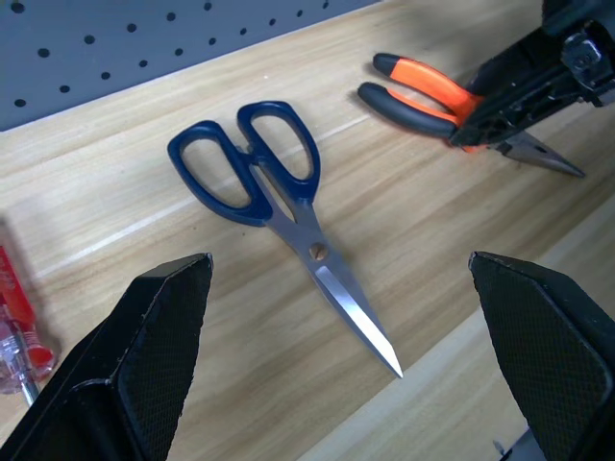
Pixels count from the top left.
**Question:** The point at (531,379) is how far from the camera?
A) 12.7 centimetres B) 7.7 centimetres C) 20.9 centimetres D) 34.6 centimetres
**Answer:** B)

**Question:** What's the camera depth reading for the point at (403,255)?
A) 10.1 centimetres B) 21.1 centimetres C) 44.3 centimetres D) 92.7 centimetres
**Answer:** B)

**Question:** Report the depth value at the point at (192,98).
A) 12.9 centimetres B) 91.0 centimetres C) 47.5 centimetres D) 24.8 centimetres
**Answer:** D)

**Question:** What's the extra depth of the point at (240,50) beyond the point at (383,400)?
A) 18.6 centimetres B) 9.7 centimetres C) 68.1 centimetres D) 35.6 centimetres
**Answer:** B)

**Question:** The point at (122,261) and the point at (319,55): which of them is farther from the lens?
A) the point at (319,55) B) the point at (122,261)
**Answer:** A)

